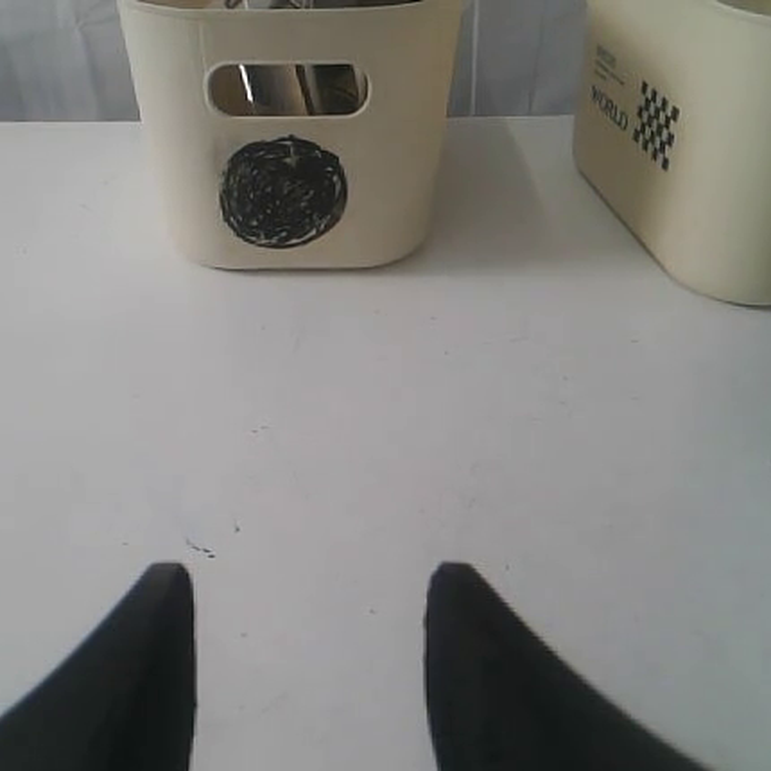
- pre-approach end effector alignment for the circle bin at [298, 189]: Left by 0.1 inches, up by 0.4 inches
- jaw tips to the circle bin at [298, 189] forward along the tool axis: 14.4 inches
